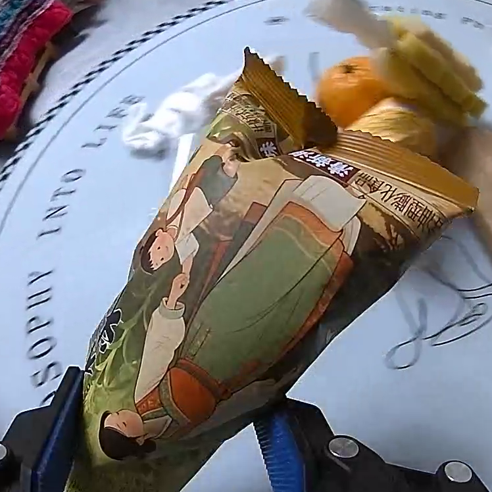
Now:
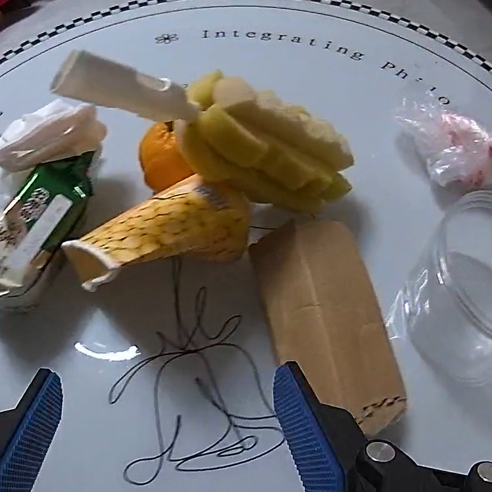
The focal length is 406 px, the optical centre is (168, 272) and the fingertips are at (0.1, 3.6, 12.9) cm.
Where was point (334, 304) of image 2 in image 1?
out of view
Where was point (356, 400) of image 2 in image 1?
out of view
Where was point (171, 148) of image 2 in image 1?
[356, 84]
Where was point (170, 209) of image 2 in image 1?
[392, 116]
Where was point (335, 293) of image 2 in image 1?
out of view
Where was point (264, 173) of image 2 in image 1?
[441, 90]
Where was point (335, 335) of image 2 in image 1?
out of view
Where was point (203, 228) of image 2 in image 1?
[420, 129]
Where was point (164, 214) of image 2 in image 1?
[391, 118]
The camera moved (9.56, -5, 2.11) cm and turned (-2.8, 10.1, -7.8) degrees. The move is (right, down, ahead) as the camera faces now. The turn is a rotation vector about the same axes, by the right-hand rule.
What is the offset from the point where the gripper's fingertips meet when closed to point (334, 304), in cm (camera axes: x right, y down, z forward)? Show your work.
In image 1: out of view, so can't triangulate
Depth by eye ≈ 16.7 cm
Right of the camera ≈ 7.3 cm
Down from the camera ≈ 1.4 cm
From the fingertips = (right, down, depth) − fingertips = (7.3, 1.4, 16.7) − (0.1, 3.6, 12.9) = (7.2, -2.2, 3.8) cm
Is that point where the fingertips would close? no
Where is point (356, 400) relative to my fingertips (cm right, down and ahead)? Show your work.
In image 1: out of view, so can't triangulate
Depth by eye ≈ 14.6 cm
Right of the camera ≈ 7.6 cm
Down from the camera ≈ 5.2 cm
From the fingertips = (right, down, depth) − fingertips = (7.6, 5.2, 14.6) − (0.1, 3.6, 12.9) = (7.5, 1.6, 1.7) cm
Is that point where the fingertips would close? no
